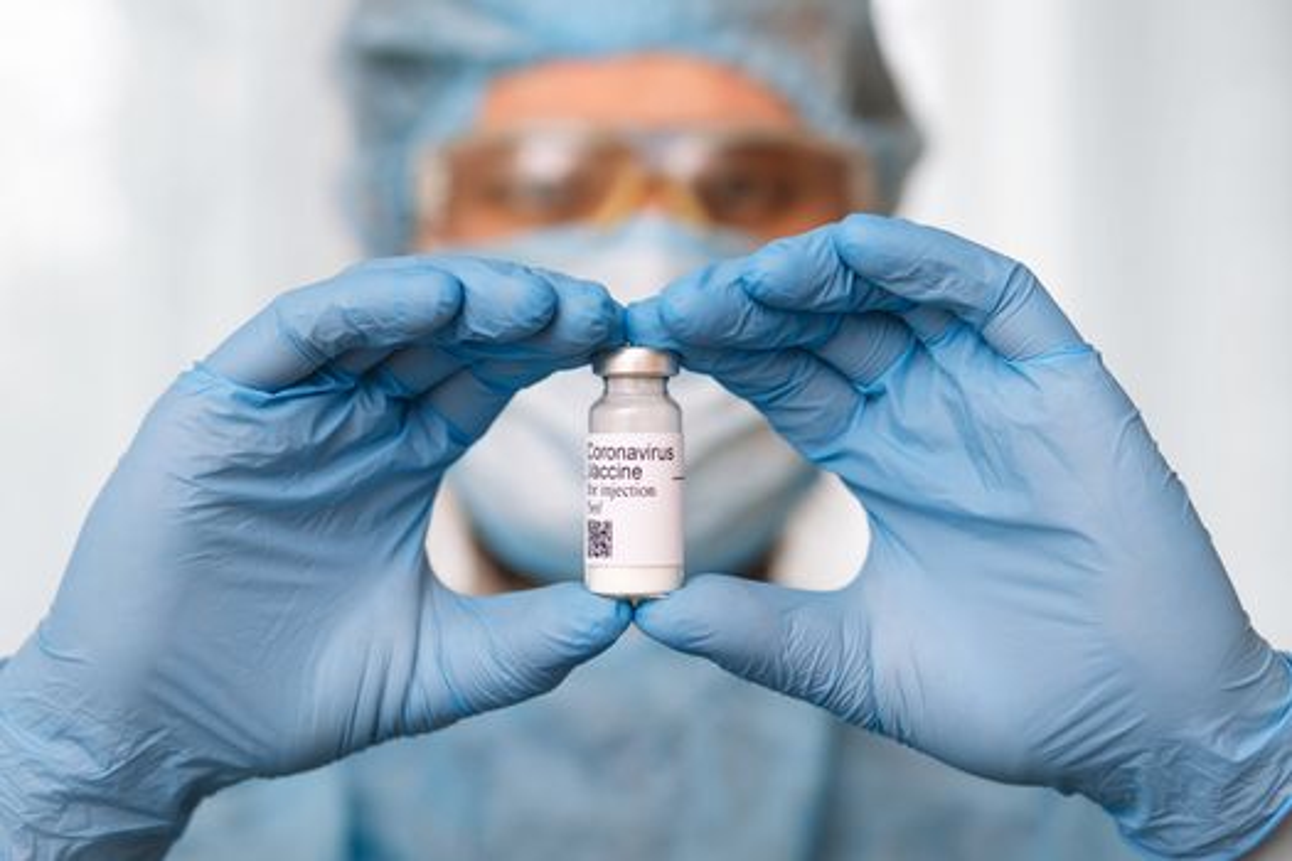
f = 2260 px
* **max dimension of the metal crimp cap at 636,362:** 14 mm.
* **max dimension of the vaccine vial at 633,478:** 43 mm.
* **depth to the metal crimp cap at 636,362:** 399 mm.
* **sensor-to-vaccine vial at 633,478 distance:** 388 mm.
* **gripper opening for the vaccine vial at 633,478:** 17 mm.
